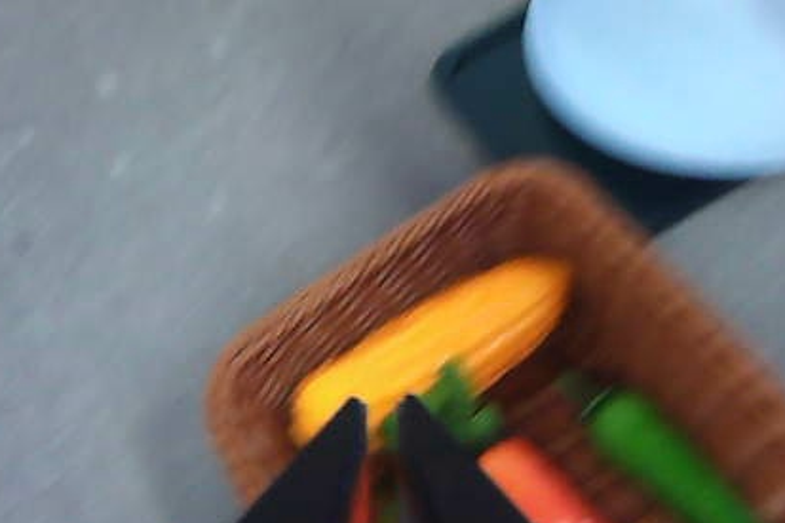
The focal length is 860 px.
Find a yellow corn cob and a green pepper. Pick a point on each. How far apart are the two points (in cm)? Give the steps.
Yellow corn cob: at (489, 320), depth ≈ 37.5 cm
Green pepper: at (631, 434), depth ≈ 34.4 cm
Difference across the image ≈ 6.7 cm
Depth difference = 37.5 - 34.4 = 3.1 cm
Straight-line distance = sqrt(difference across the image^2 + depth difference^2) = sqrt(6.7^2 + 3.1^2) = 7.4 cm
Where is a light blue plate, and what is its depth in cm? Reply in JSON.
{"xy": [683, 44], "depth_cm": 48.1}
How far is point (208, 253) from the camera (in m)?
0.502
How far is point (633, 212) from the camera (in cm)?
43.9
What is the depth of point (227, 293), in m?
0.484
